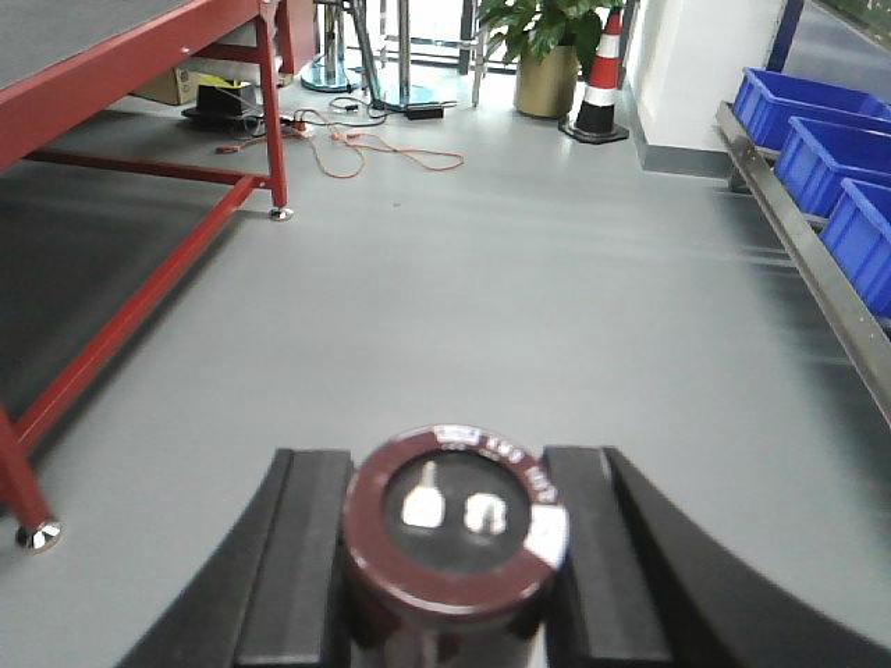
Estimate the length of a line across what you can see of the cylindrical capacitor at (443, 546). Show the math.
Real size ≈ 3.0 cm
Edges: (347, 546), (565, 546)
Size in the image = 565 - 347 = 218 px
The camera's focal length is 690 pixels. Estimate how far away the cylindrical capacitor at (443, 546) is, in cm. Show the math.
Distance = focal length * real size / size in the image = 690 * 3.0 / 218 = 9.5 cm
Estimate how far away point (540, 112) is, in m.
3.105
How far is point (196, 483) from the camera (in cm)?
143.3
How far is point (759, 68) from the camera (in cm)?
243.7
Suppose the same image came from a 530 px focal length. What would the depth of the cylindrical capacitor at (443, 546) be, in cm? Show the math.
Distance = focal length * real size / size in the image = 530 * 3.0 / 218 = 7.3 cm
